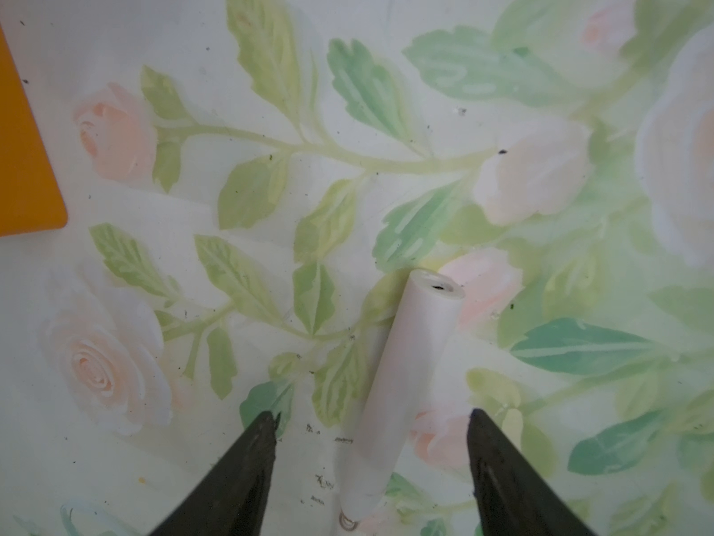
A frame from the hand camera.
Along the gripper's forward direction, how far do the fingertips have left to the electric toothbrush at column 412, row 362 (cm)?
Something like 3.3 cm.

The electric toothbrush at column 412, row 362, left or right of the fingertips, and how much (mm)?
That's 16 mm to the right.

